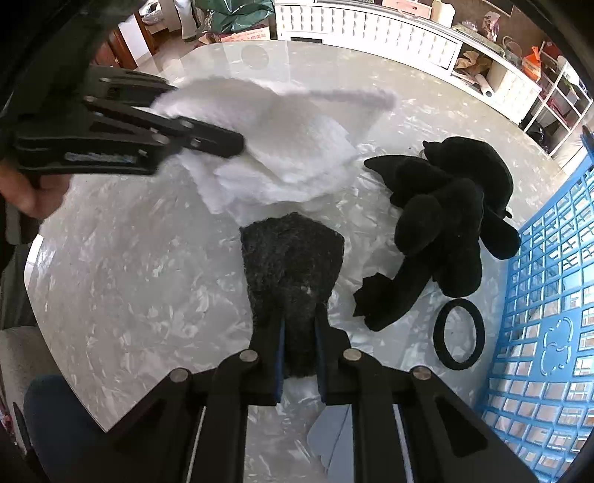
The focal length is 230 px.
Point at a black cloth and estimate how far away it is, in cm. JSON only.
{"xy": [293, 282], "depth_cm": 10.5}
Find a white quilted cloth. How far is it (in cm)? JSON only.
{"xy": [304, 138], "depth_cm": 9.0}
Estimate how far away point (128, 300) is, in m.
0.114
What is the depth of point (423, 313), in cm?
10.7
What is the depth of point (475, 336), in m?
0.100
